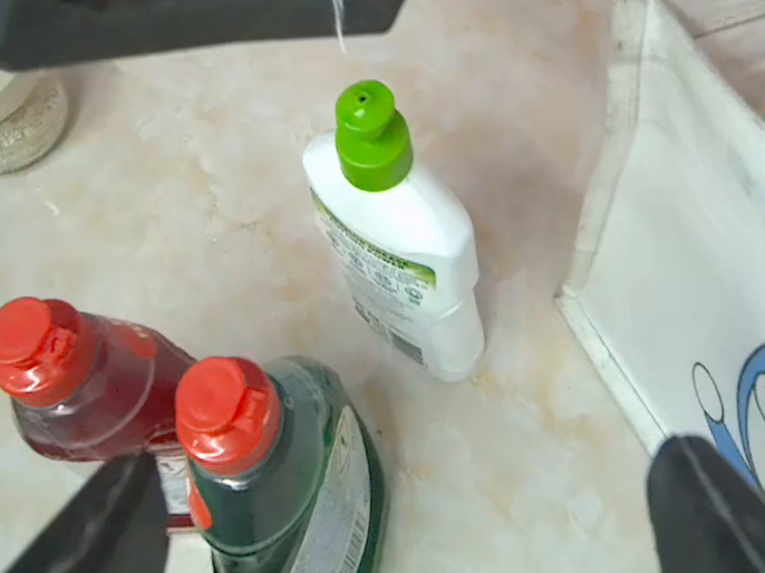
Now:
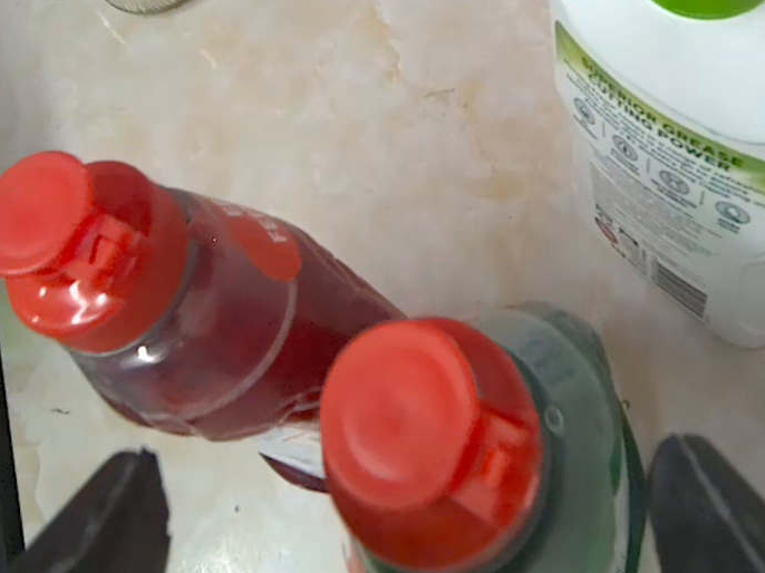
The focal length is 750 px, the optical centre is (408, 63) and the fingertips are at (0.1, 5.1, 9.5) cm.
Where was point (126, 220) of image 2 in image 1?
[67, 328]
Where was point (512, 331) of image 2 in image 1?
[277, 367]
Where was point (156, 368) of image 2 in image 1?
[72, 417]
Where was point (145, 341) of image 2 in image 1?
[66, 402]
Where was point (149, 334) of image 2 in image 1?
[69, 398]
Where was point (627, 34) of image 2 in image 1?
[340, 197]
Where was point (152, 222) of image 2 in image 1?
[79, 329]
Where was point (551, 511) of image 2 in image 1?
[286, 441]
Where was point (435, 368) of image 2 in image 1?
[226, 373]
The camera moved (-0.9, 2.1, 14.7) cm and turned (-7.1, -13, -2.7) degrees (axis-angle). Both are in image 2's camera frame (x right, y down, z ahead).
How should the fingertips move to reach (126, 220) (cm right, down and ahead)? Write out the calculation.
In image 1: (67, 328)
Lens distortion: small
Without the rotation = (67, 328) rotated by (7.1, 13, 2.7) degrees = (255, 202)
Shift in x = 255 - 126 = 129 px
Pixels from centre = 255 - 408 = -153 px
Depth = (focal length * move right - pixels from centre * move ahead) / shift = (750 * (-0.9) - (-153) * 14.7) / 129 = (-675 - (-2249.1)) / 129 = 1574.1 / 129 = 12.2 cm
Right of the camera ~ -4.6 cm
Down from the camera ~ 2.4 cm
Offset = (right, down, depth) - fingertips = (-4.6, 2.4, 12.2) - (0.1, 5.1, 9.5) = (-4.7, -2.7, 2.7) cm
Between the fingers? no
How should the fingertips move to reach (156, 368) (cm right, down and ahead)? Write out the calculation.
In image 1: (72, 417)
Lens distortion: small
Without the rotation = (72, 417) rotated by (7.1, 13, 2.7) degrees = (259, 278)
Shift in x = 259 - 156 = 103 px
Pixels from centre = 259 - 408 = -149 px
Depth = (focal length * move right - pixels from centre * move ahead) / shift = (750 * (-0.9) - (-149) * 14.7) / 103 = (-675 - (-2190.3)) / 103 = 1515.3 / 103 = 14.7 cm
Right of the camera ~ -5.0 cm
Down from the camera ~ 5.6 cm
Offset = (right, down, depth) - fingertips = (-5.0, 5.6, 14.7) - (0.1, 5.1, 9.5) = (-5.1, 0.5, 5.2) cm
Between the fingers? no
